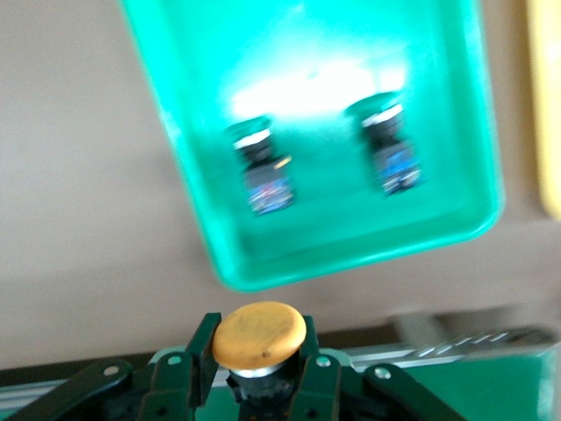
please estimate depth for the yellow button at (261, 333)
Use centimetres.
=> 13.3 centimetres.
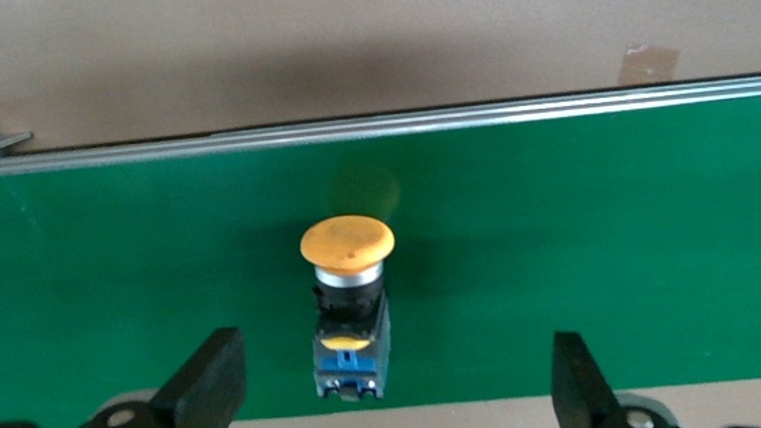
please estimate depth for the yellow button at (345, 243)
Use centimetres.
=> 22.2 centimetres.
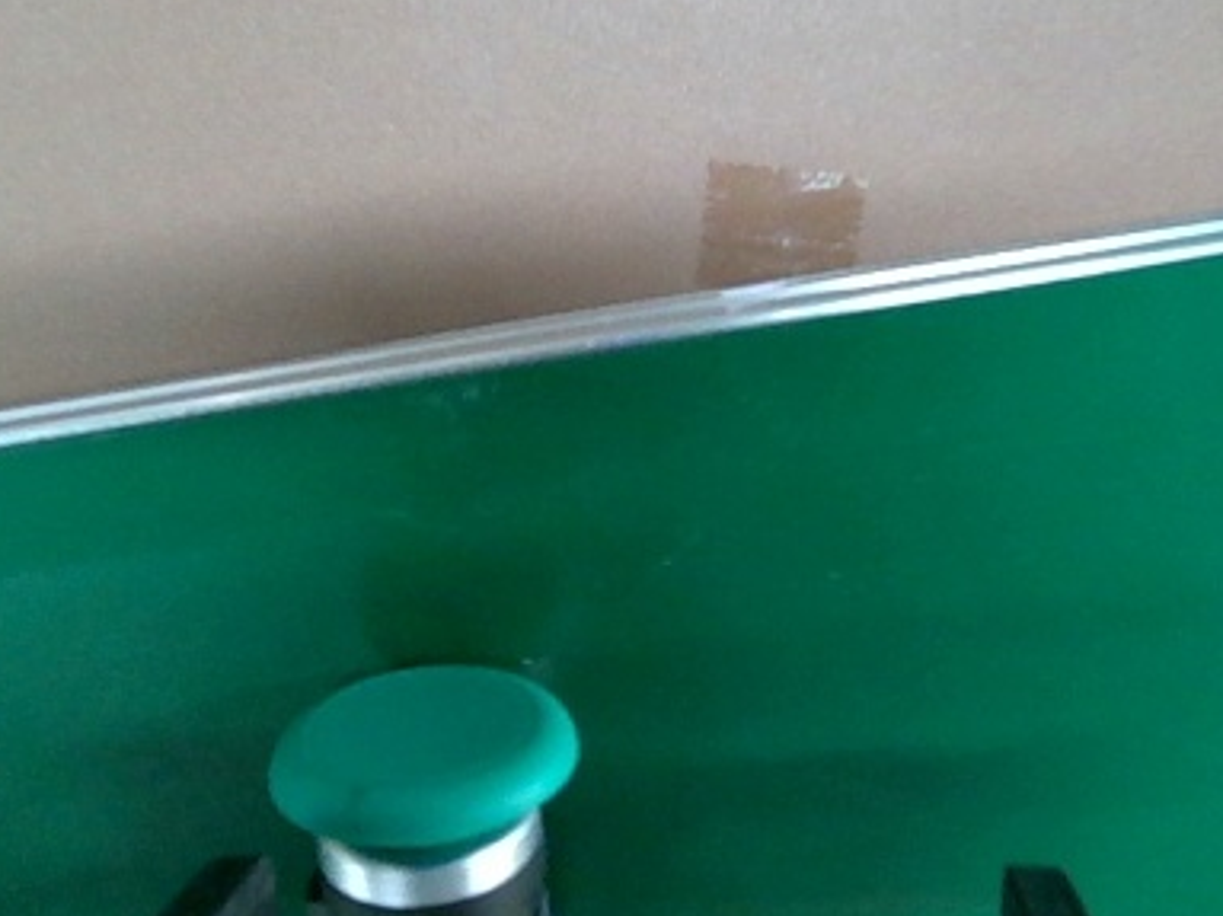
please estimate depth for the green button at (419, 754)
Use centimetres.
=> 15.6 centimetres.
